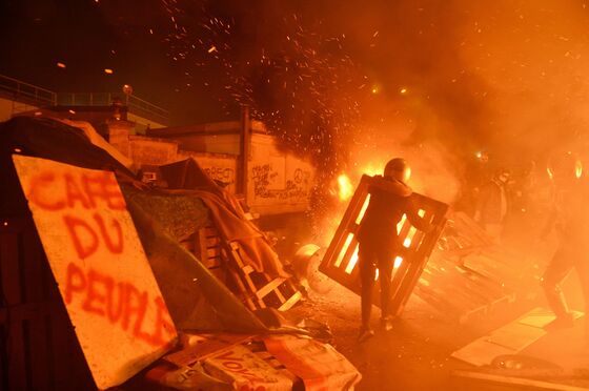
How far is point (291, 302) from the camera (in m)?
5.324
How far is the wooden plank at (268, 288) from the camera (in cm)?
508.6
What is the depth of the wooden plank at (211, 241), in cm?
486.1
